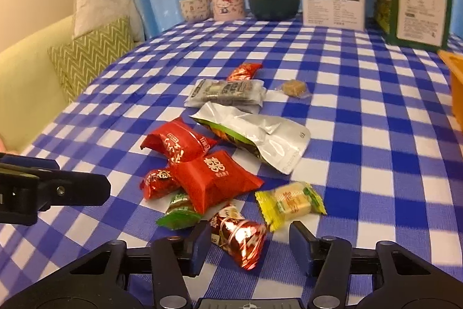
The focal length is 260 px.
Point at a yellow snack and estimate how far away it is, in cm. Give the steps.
Location: (293, 200)
Endpoints: (262, 212), (317, 193)
Size in the image = sqrt((317 - 262)**2 + (212 - 193)**2) = 58 px
Physical size ~ 4.2 cm
Depth = focal length * physical size / size in the image = 260 * 4.2 / 58 = 18.8 cm
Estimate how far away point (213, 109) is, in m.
0.245
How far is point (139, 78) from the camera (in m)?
0.388
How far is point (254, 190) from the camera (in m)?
0.201
